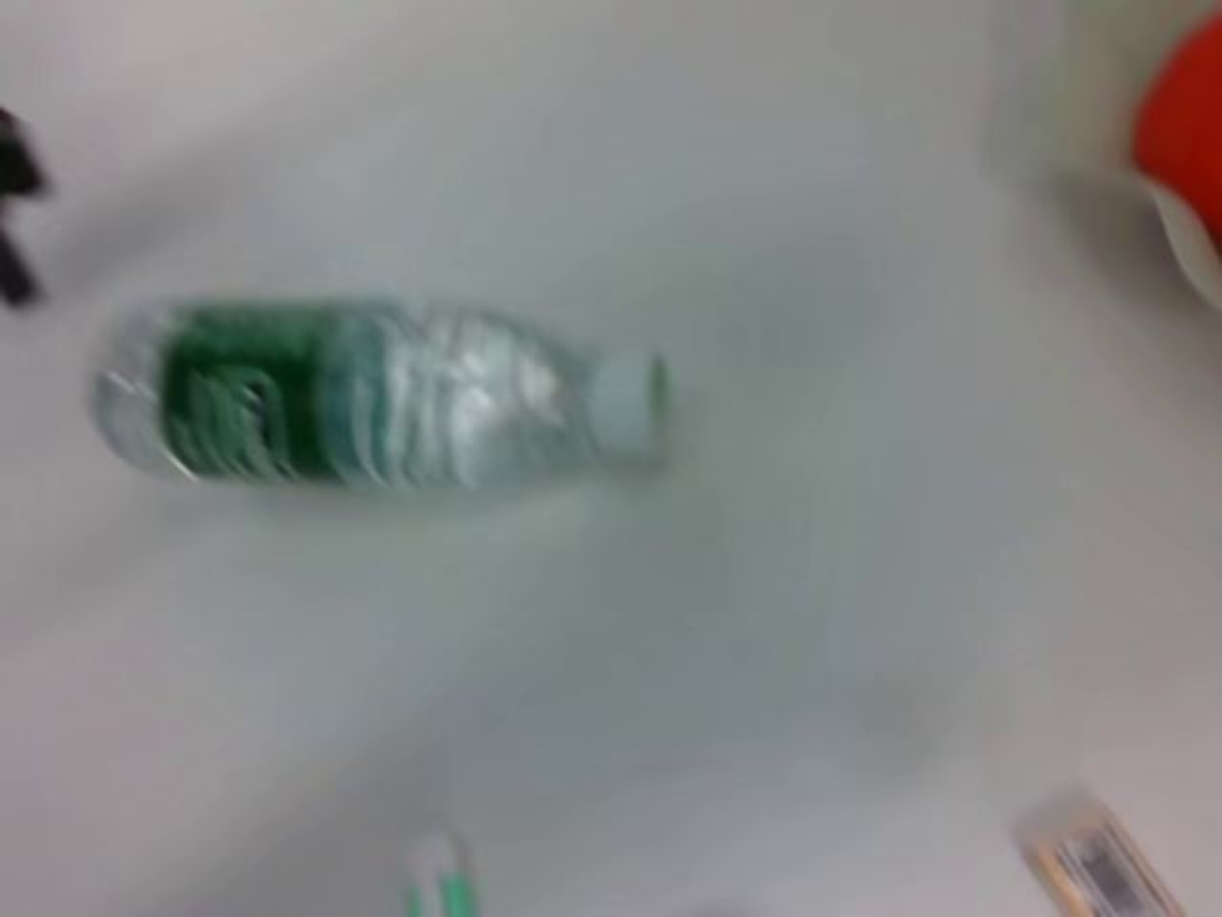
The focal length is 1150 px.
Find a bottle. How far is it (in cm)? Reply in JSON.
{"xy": [380, 396], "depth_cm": 34.6}
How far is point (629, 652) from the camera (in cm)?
34.1
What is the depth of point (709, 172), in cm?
42.4
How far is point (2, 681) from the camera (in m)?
0.39
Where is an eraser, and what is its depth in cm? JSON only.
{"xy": [1098, 870], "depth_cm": 28.6}
